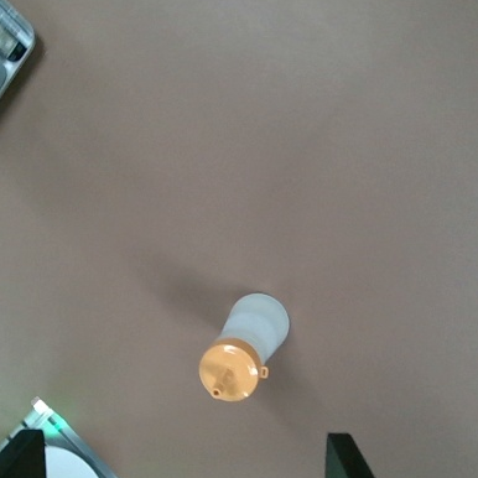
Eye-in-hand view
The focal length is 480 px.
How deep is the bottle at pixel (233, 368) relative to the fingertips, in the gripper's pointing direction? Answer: Approx. 249 mm.
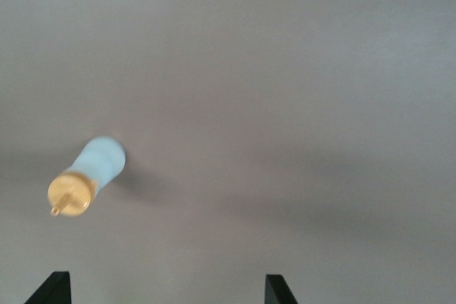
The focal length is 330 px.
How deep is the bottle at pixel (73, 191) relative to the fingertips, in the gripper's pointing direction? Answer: Approx. 238 mm.
